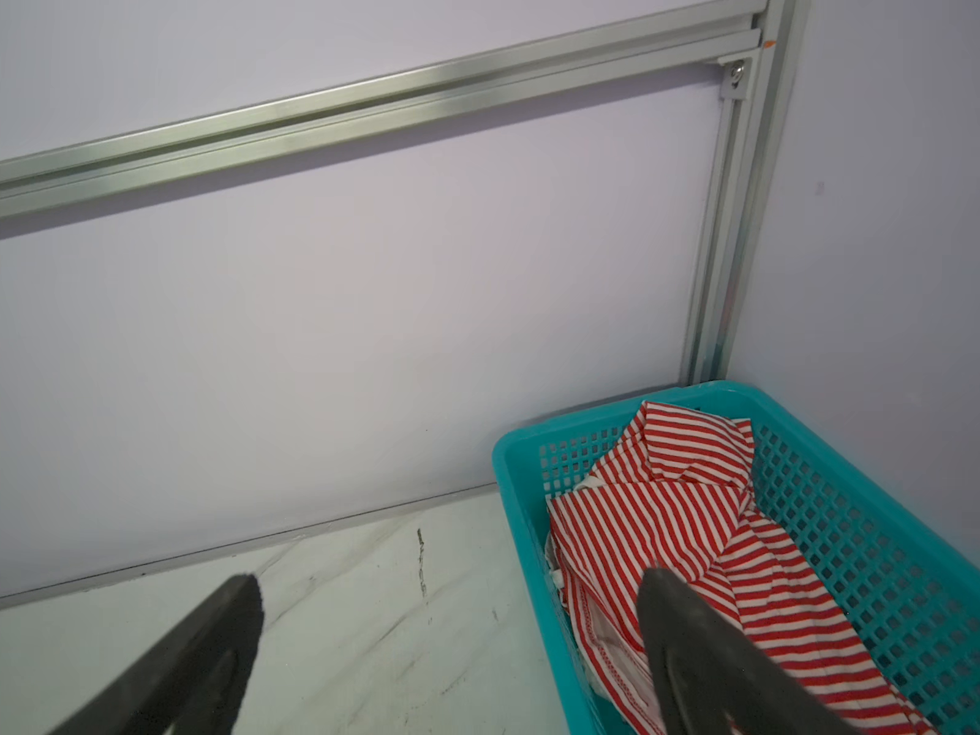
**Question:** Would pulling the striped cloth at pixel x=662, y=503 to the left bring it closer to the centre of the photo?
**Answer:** yes

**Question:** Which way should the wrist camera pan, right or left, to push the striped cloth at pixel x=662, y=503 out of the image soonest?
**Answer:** left

